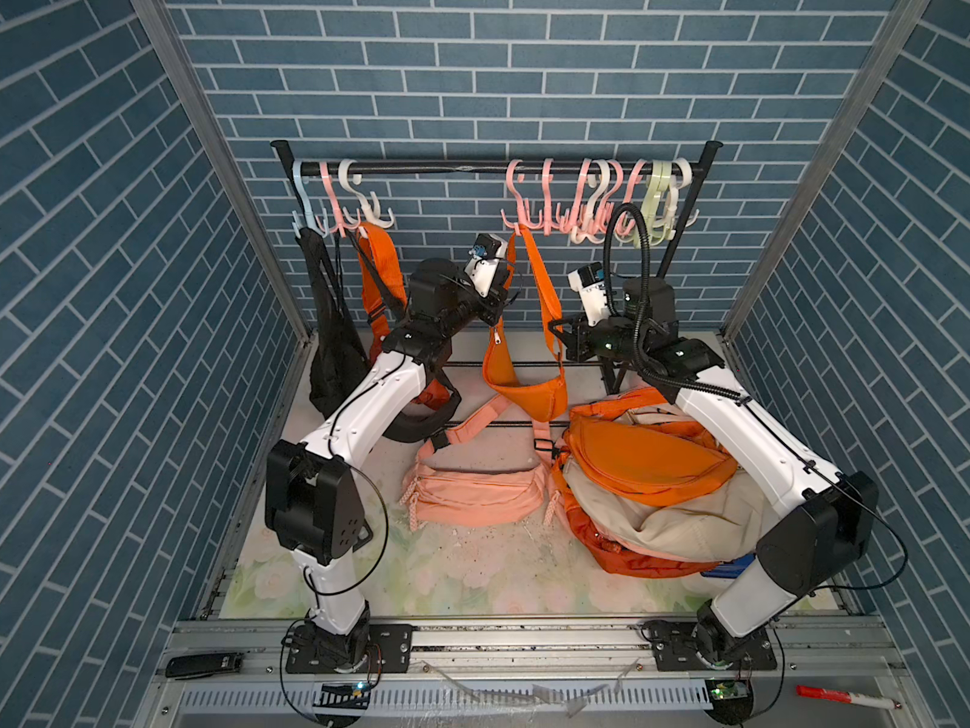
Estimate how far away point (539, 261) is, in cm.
73.5
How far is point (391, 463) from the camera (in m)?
0.99
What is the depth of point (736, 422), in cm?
51.1
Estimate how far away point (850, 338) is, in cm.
84.2
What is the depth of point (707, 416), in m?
0.55
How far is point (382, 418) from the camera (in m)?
0.55
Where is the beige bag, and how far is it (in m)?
(724, 524), 0.689 m
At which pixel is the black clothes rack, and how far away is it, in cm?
(291, 167), 63.8 cm
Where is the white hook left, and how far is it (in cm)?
(367, 213), 72.8 cm
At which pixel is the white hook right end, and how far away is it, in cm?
(681, 171), 65.5 cm
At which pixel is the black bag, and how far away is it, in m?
(342, 352), 0.875 m
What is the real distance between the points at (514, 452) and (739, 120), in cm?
79.8
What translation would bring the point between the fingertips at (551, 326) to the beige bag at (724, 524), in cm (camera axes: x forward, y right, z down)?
-9.4, 25.7, 31.4
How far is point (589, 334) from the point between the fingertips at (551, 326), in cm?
10.2
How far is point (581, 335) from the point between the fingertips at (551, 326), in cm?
10.7
